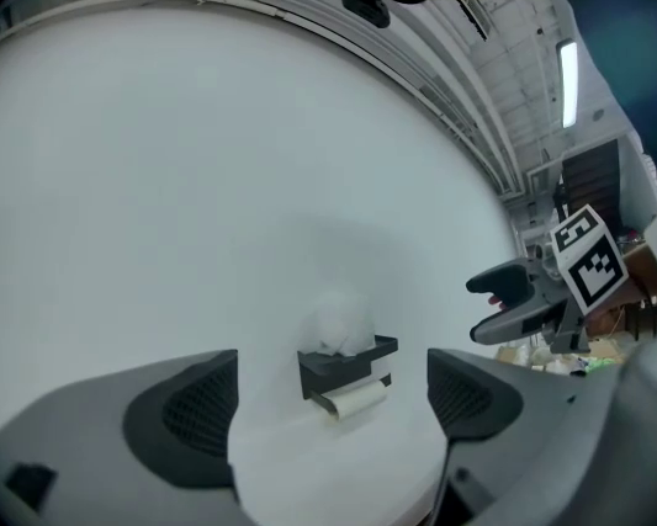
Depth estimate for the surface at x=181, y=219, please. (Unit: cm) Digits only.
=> 25.5
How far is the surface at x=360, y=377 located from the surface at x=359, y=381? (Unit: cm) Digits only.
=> 1.0
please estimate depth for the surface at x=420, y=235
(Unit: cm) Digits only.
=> 59.3
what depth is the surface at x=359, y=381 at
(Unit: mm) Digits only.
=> 356
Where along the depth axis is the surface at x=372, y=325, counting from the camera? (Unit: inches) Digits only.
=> 12.6
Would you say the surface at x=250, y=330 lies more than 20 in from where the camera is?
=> no
